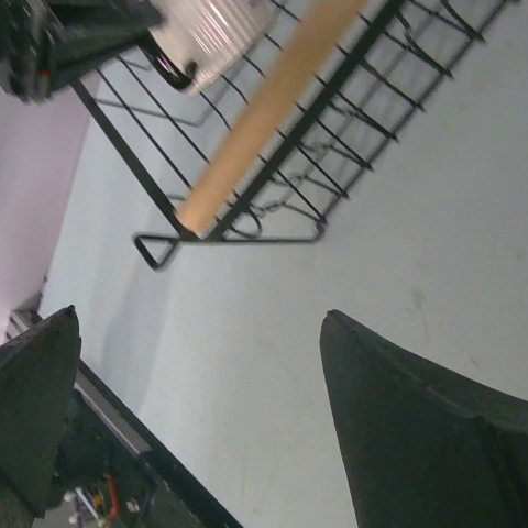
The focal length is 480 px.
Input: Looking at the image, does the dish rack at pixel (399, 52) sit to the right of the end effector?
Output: Yes.
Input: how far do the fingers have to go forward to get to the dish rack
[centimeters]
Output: About 27.5 cm.
